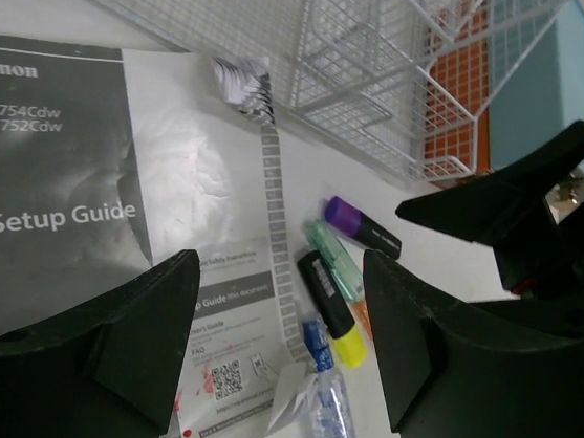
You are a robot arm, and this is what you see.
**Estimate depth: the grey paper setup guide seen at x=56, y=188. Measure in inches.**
roughly 8.9 inches

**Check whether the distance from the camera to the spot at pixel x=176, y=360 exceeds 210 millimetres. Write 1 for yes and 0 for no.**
0

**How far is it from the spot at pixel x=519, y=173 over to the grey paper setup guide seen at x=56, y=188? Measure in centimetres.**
roughly 27.0 centimetres

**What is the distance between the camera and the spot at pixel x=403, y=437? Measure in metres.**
roughly 0.100 metres

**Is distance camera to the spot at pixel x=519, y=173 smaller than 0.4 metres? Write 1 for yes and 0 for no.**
1

